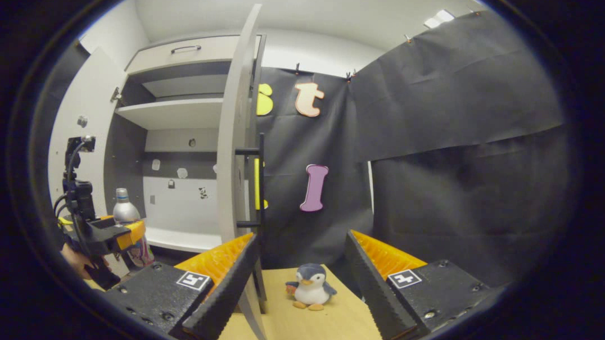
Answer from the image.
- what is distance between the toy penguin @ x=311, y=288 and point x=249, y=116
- about 23.9 in
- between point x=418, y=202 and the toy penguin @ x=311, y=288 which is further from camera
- point x=418, y=202
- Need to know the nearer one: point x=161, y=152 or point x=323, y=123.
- point x=161, y=152
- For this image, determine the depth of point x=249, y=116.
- about 15.2 in
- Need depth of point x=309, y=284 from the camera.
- about 18.5 in
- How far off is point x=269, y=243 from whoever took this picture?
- about 34.9 in
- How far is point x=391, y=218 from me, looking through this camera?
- about 30.7 in
